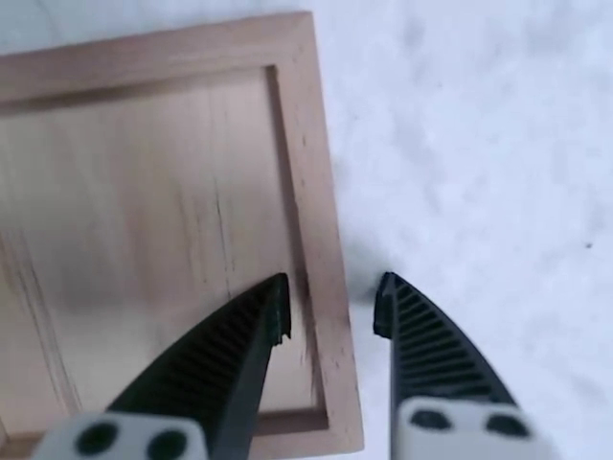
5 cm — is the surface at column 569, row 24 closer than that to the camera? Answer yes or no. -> No
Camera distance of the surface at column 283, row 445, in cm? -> 13.7 cm
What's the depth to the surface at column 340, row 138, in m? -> 0.113 m
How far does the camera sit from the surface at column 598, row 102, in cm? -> 11.0 cm
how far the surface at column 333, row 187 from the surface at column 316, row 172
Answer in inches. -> 0.3 in
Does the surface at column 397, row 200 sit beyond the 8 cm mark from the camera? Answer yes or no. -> Yes
